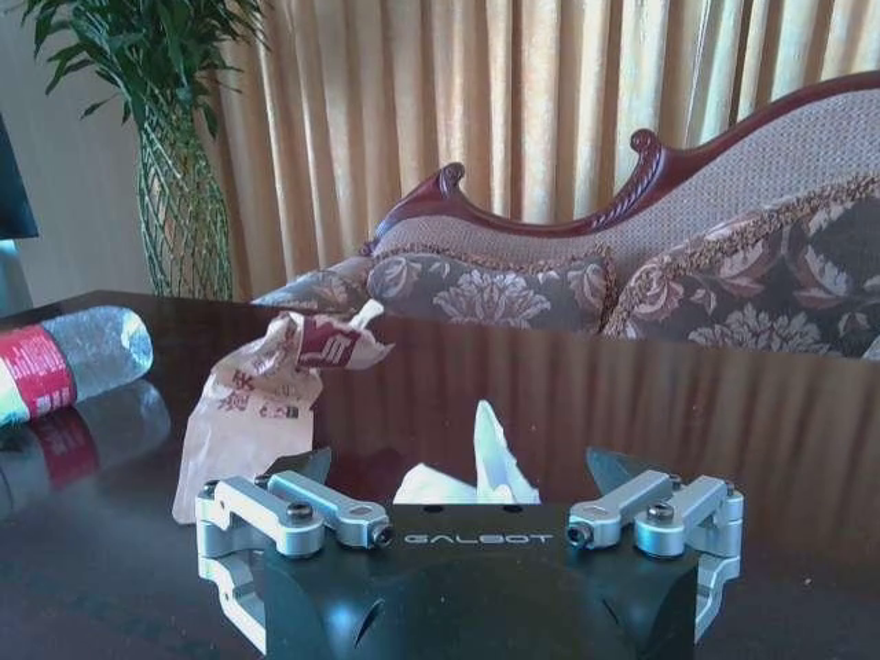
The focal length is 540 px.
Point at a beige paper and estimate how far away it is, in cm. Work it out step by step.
Position in the image: (263, 392)
Endpoints: (179, 471), (365, 327)
Size in pixels = sqrt((365 - 179)**2 + (471 - 327)**2) = 235 px
Physical size ~ 13.2 cm
Distance = focal length * physical size / size in pixels = 540 * 13.2 / 235 = 30.3 cm
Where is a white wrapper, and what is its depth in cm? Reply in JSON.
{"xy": [494, 464], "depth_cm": 23.6}
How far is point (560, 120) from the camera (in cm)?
202.3
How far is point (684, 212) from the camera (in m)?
1.452
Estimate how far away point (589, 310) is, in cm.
141.5
